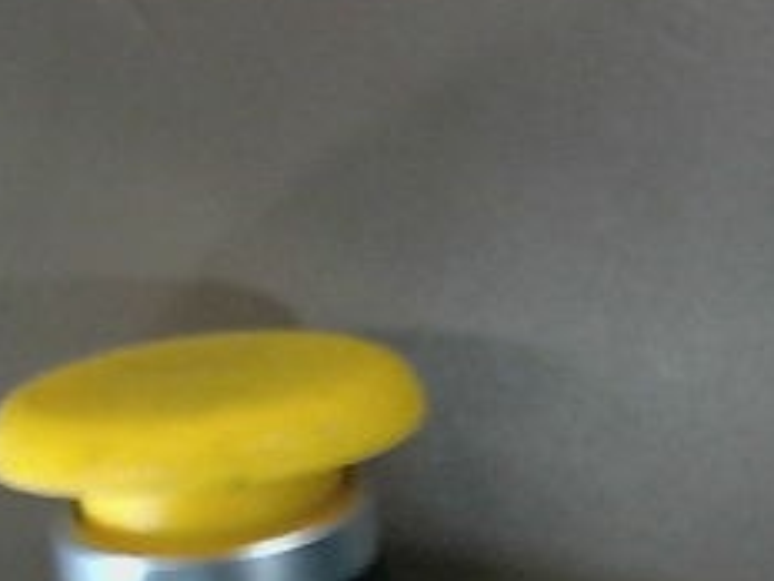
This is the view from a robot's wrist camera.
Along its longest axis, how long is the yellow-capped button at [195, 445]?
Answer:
3.7 cm
